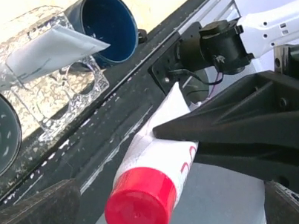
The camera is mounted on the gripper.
What distance is the red-capped toothpaste @ (156, 164) from the camera at? 14.1 centimeters
How long would a straight line from pixel (98, 16) to the red-capped toothpaste @ (156, 164) be? 34.9 centimeters
Work out which of pixel (104, 85) and pixel (210, 40) is closer to the camera. pixel (104, 85)
Give me the range from the camera to pixel (55, 90). 43.8 centimeters
depth from camera for pixel (45, 170) 40.9 centimeters
Estimate the camera's range to pixel (66, 39). 26.1 centimeters
